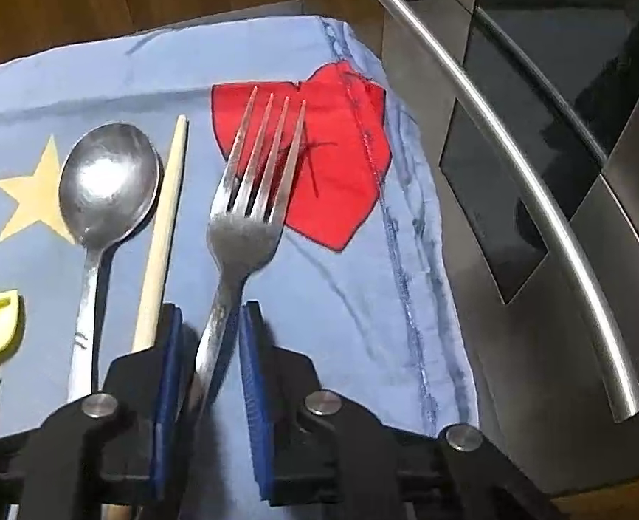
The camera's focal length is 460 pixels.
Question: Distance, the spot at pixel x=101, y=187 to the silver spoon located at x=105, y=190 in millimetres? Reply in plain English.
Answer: The spot at pixel x=101, y=187 and the silver spoon located at x=105, y=190 sit about 3 millimetres from each other.

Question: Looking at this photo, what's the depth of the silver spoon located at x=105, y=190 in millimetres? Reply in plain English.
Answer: By my estimate, the silver spoon located at x=105, y=190 is 147 millimetres from the camera.

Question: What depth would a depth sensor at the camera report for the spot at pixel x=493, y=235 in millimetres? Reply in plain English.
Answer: The range from the camera to the spot at pixel x=493, y=235 is 451 millimetres.

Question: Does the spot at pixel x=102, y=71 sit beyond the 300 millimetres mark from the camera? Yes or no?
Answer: No

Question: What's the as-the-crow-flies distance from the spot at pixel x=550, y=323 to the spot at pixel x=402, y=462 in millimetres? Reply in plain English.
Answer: From the spot at pixel x=550, y=323 to the spot at pixel x=402, y=462 it is 349 millimetres.

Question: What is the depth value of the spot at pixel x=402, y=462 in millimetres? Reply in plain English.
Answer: From the lens, the spot at pixel x=402, y=462 is about 72 millimetres away.

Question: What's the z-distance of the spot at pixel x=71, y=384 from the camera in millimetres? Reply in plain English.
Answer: The camera is separated from the spot at pixel x=71, y=384 by 117 millimetres.

